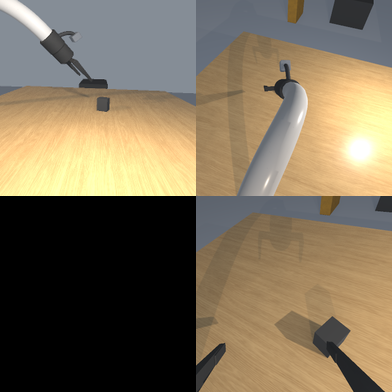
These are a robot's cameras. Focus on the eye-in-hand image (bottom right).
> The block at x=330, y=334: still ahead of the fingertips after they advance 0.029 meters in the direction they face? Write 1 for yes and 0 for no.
1
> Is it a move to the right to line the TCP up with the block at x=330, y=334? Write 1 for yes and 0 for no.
1
